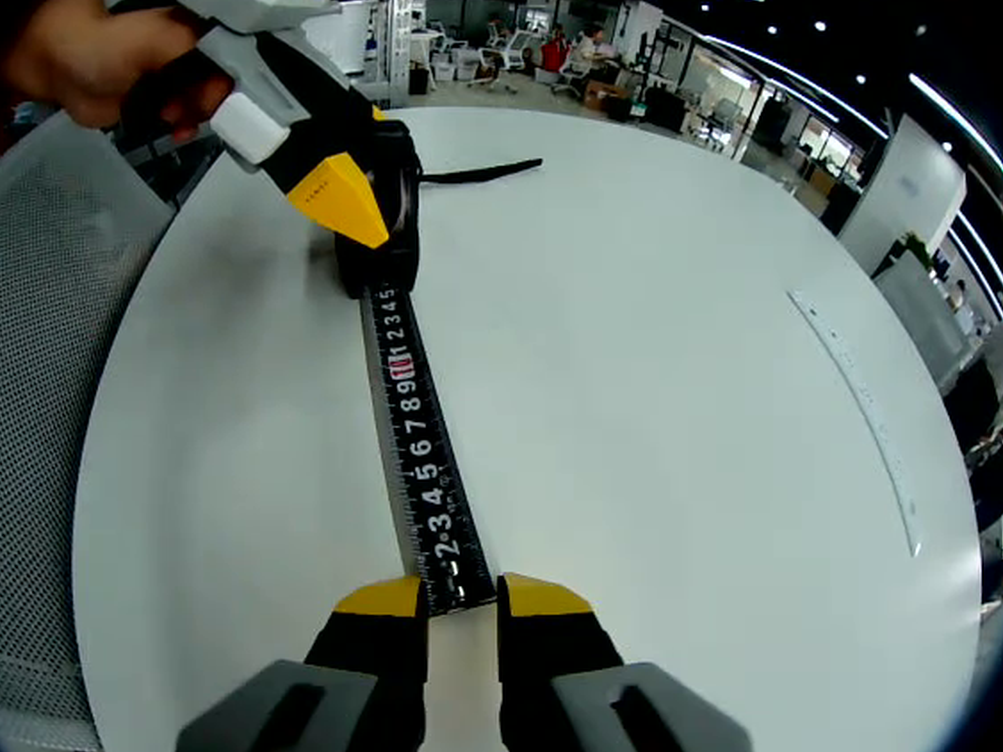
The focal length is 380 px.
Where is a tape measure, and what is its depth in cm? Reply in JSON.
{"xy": [437, 533], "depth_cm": 12.1}
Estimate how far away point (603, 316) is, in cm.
20.8
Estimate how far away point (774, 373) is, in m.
0.205
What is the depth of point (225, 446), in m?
0.145
